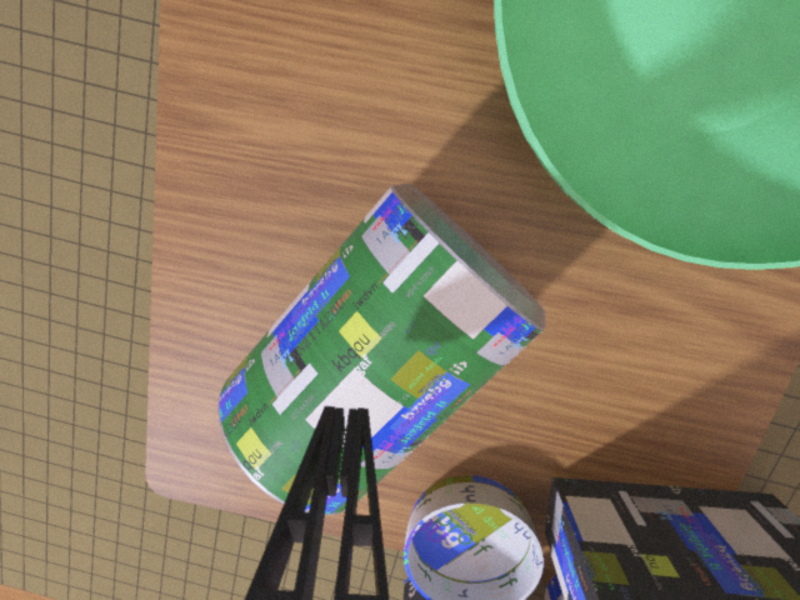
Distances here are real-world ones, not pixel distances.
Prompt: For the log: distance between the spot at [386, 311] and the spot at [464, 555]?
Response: Around 171 mm

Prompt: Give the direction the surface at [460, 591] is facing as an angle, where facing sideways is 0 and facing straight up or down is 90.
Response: Around 3°

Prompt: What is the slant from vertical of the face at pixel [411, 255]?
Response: Around 63°

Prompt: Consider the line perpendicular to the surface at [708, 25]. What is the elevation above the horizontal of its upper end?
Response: Around 90°

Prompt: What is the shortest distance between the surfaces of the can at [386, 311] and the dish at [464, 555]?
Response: Around 39 mm

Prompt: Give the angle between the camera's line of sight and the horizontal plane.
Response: Around 74°

